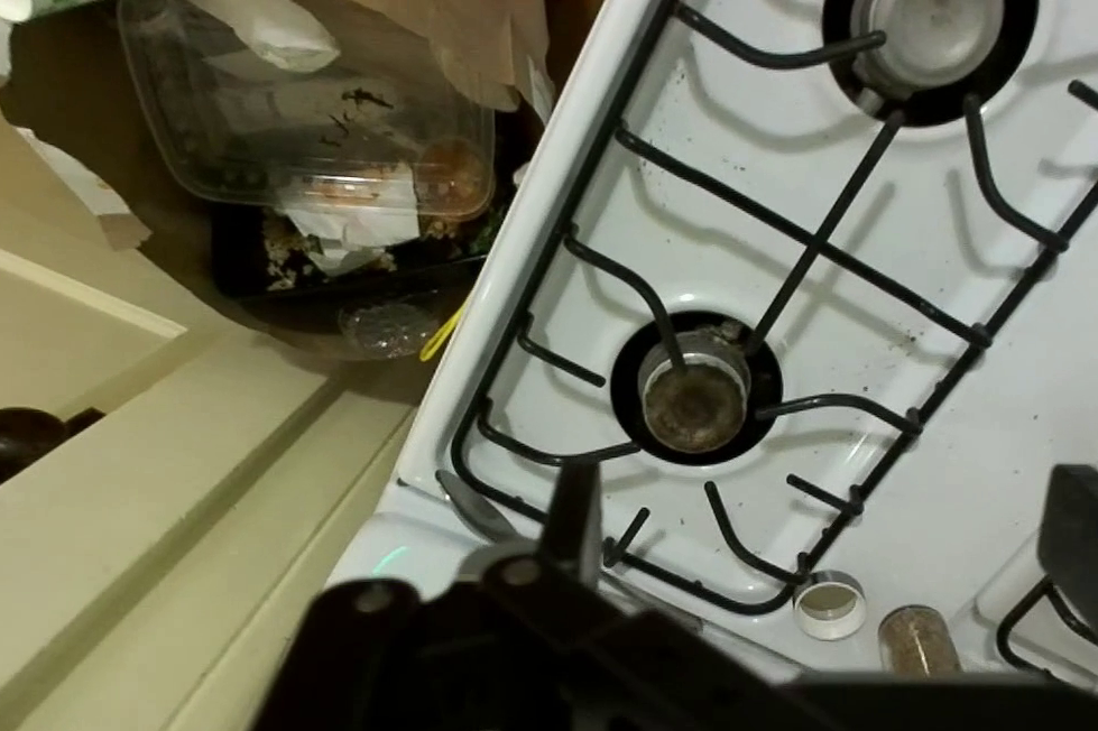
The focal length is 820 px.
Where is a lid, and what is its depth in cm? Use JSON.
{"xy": [316, 119], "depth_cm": 59.5}
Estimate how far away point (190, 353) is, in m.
0.862
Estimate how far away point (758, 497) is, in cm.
51.4
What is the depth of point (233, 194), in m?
0.599
